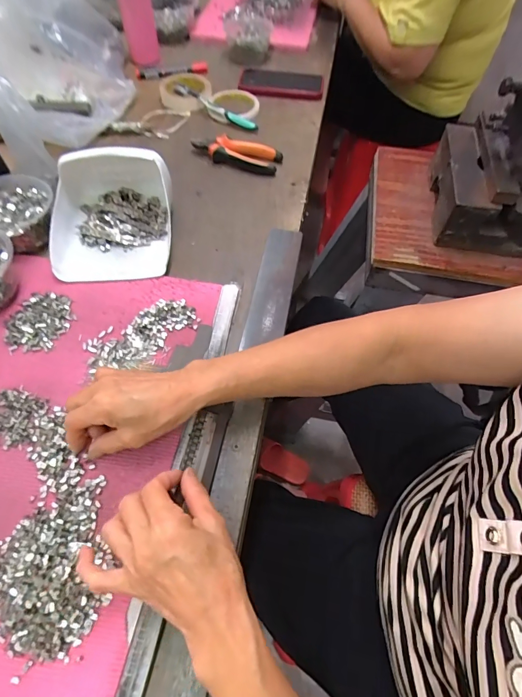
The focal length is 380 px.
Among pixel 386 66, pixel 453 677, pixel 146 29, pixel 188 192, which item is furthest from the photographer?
pixel 386 66

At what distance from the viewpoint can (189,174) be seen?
1.993 ft

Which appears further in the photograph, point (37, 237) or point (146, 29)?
point (146, 29)

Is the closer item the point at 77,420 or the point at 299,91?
the point at 77,420

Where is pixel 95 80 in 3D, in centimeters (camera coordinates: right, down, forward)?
(-30.4, -49.0, 69.4)

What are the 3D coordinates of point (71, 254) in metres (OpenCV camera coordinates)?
(-0.251, -0.125, 0.502)

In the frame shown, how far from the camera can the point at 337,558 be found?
0.498 meters

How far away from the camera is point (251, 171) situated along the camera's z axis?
619mm

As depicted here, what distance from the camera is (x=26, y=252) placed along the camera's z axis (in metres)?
0.505

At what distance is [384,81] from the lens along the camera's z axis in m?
0.949

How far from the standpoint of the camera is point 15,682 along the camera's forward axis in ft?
0.949

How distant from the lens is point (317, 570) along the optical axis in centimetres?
49.3

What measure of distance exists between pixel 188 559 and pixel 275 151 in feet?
1.972

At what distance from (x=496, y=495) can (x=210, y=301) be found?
0.350m

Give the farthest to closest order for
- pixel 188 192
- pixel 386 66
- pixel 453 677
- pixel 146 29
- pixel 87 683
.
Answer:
pixel 386 66, pixel 146 29, pixel 188 192, pixel 453 677, pixel 87 683

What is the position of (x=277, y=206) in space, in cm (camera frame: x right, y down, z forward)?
(2.6, -22.0, 59.0)

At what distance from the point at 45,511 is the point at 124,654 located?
136 mm

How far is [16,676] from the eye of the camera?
0.291 meters

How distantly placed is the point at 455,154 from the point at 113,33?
69.3 cm

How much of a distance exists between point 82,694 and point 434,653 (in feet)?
0.983

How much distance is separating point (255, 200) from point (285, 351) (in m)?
0.330

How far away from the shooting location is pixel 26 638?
0.297 meters
